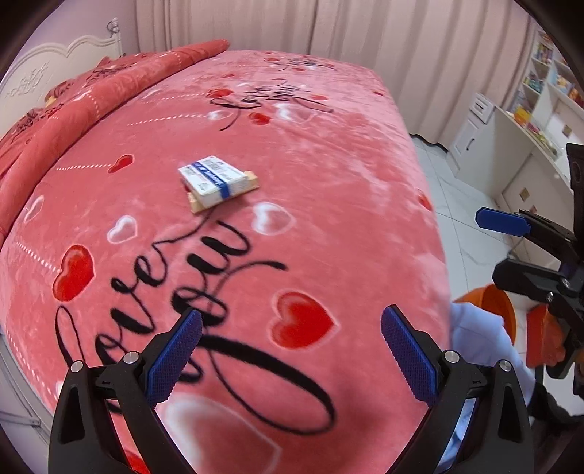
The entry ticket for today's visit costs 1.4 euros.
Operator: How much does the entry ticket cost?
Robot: The entry ticket costs 1.4 euros.
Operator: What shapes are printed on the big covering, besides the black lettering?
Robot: It is printed with red and pale pink hearts.
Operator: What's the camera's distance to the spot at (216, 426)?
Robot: 13.9cm
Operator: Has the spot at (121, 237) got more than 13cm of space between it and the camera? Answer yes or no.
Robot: Yes
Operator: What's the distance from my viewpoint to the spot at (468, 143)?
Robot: 111.6cm
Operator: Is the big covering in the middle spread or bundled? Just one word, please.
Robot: Spread
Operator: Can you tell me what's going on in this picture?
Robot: Black gripper fingers reach over a bed with a pink blanket, on which a small white-and-blue box is lying.
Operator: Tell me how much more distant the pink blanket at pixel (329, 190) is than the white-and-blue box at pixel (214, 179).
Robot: 6.0cm
